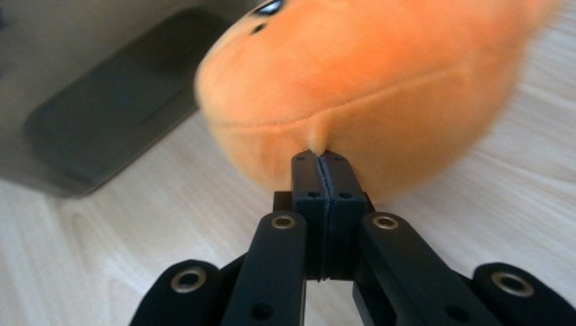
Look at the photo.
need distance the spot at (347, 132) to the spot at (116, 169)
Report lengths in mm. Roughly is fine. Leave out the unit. 175
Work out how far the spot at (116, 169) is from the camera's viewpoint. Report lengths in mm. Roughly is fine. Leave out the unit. 209
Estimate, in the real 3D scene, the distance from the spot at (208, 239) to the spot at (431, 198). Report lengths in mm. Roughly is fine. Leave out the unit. 131
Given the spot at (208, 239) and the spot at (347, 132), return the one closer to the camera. spot at (347, 132)
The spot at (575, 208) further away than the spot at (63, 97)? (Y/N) N
